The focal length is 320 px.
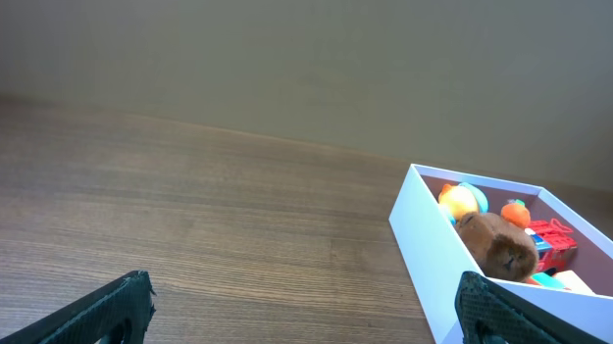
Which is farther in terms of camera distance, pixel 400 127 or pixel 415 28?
pixel 400 127

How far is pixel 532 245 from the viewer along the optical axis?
27.0cm

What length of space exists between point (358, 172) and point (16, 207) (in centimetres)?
46.1

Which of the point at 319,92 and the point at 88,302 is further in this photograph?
the point at 319,92

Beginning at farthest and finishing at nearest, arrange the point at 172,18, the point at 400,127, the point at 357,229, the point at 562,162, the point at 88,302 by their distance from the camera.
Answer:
the point at 562,162, the point at 400,127, the point at 172,18, the point at 357,229, the point at 88,302

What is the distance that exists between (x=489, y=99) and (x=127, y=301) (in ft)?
2.212

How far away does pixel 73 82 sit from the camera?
566 millimetres

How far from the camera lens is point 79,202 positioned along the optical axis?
1.180 feet

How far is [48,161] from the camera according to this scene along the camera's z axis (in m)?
0.414

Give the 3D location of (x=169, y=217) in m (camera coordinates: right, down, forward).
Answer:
(-0.159, 0.052, 0.367)

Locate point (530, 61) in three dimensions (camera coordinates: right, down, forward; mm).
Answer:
(402, -199, 569)

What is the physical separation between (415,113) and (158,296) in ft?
1.726

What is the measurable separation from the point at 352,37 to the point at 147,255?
17.83 inches

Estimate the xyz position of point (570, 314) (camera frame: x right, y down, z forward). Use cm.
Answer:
(21.4, 11.6, 25.5)

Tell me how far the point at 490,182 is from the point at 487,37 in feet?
0.942

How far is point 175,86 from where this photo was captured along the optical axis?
1.885ft

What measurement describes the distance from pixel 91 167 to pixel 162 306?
0.839 feet

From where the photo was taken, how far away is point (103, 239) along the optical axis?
0.319 meters

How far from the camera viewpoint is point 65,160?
16.67 inches

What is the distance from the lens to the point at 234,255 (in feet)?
1.098

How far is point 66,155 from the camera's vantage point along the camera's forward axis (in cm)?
43.3

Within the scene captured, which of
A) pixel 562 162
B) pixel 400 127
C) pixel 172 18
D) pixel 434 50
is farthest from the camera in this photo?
pixel 562 162

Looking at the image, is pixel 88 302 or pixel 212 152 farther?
pixel 212 152
